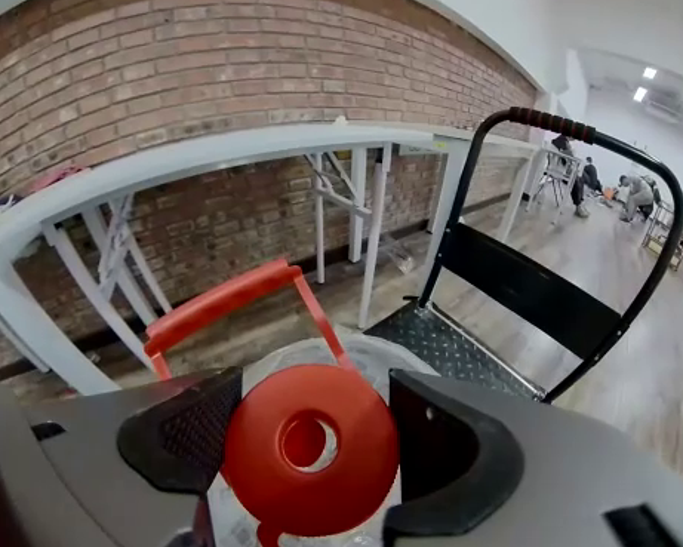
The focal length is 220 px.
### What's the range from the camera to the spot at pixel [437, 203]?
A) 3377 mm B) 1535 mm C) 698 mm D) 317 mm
B

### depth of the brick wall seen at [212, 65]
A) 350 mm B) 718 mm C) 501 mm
C

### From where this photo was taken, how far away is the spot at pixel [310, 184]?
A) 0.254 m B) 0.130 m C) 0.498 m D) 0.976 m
D

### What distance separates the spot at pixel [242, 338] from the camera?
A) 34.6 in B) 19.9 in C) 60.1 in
A

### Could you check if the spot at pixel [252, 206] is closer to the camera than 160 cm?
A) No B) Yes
B

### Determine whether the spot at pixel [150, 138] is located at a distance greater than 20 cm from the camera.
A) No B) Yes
B

